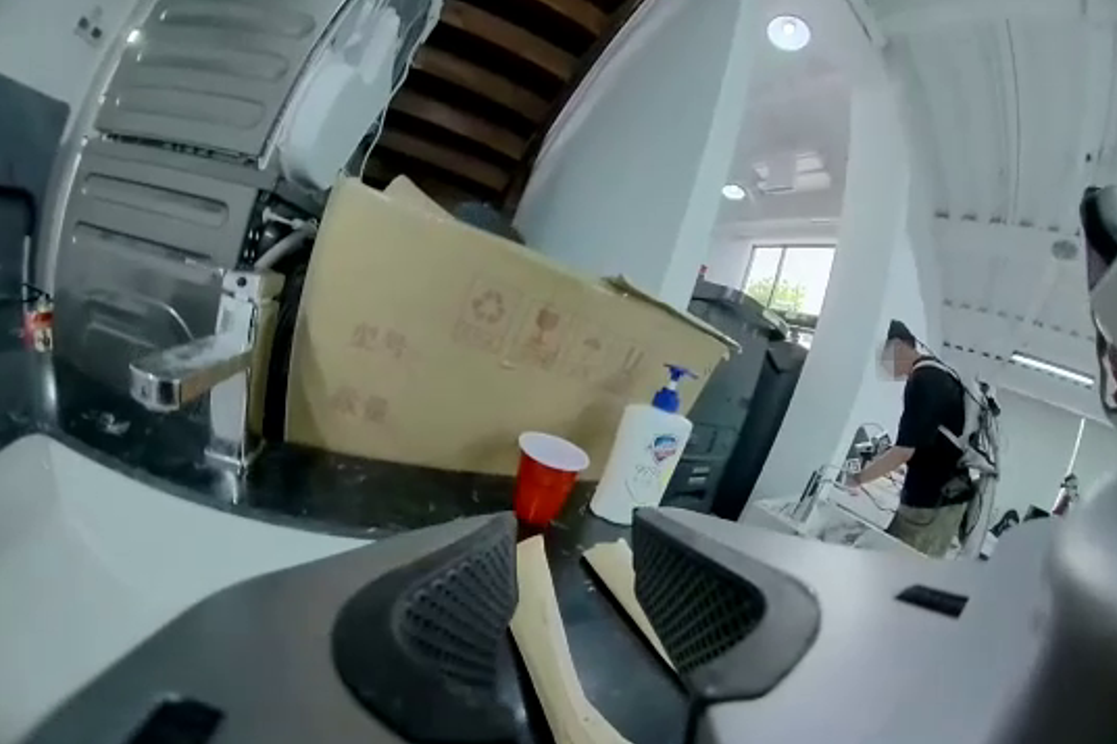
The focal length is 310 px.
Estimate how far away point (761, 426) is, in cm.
128.0
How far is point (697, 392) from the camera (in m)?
0.46
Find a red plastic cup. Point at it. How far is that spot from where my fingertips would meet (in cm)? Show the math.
Where the fingertips would meet: at (588, 507), depth ≈ 11.0 cm
Red plastic cup: at (551, 467), depth ≈ 29.2 cm
Ahead = object depth − fingertip depth = 29.2 − 11.0 = 18.2 cm
Right of the fingertips ≈ -2.3 cm
Down from the fingertips ≈ 4.7 cm
Distance = √(ahead² + right² + down²) = √(18.2² + (-2.3)² + 4.7²) = 18.9 cm
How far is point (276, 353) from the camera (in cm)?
54.9
